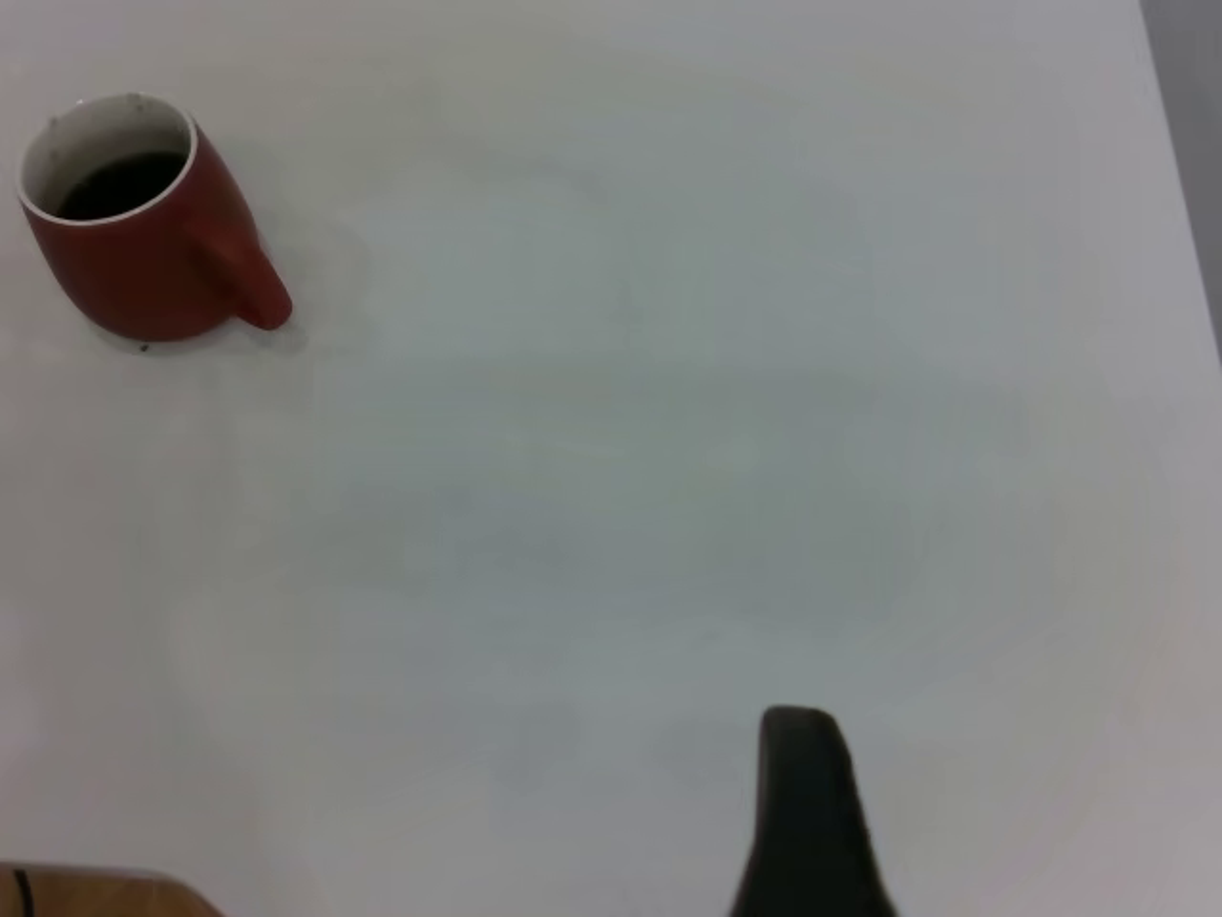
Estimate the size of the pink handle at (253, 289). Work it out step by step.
Physical size: about 5.6 cm
Edges: (217, 226), (275, 327)
Size in the image = sqrt((275 - 217)^2 + (327 - 226)^2) = 116 px
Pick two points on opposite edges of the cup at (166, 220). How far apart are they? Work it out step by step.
Physical size: about 9.4 cm
Edges: (58, 278), (236, 184)
Size in the image = sqrt((236 - 58)^2 + (278 - 184)^2) = 201 px
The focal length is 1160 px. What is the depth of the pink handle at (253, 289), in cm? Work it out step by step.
Distance from the camera = focal length * physical size / size in the image = 1160 * 5.6 / 116 = 56.0 cm
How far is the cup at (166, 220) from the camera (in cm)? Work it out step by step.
Distance from the camera = focal length * physical size / size in the image = 1160 * 9.4 / 201 = 54.2 cm
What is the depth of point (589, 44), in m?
0.677
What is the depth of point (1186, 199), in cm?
63.3
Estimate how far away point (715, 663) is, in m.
0.497
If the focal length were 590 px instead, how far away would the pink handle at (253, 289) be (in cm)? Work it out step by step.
Distance from the camera = focal length * physical size / size in the image = 590 * 5.6 / 116 = 28.5 cm
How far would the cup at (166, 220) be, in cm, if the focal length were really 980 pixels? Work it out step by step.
Distance from the camera = focal length * physical size / size in the image = 980 * 9.4 / 201 = 45.8 cm
